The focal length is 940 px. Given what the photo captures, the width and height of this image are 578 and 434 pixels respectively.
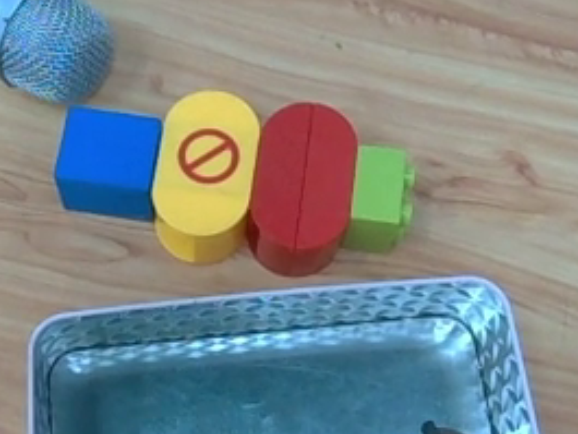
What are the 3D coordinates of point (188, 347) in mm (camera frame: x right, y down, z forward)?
(-41, 53, 371)

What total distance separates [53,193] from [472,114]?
0.604 feet

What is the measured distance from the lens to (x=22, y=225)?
1.274 feet

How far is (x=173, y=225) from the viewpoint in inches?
14.18

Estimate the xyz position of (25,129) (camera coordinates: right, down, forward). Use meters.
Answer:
(-0.116, -0.038, 0.406)

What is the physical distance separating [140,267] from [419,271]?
0.12m

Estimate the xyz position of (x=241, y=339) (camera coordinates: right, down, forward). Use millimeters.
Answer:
(-20, 49, 375)

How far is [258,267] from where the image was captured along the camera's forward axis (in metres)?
0.39

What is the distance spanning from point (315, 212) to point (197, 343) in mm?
70

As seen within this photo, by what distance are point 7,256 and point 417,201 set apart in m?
0.17

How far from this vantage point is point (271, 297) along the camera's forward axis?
0.34 meters

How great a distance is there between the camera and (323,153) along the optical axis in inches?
14.85

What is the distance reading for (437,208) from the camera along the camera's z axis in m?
0.41

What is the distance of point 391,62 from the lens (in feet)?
1.42

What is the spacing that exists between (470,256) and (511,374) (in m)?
0.07

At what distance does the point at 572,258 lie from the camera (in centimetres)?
40.3

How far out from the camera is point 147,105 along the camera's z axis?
41.6 cm
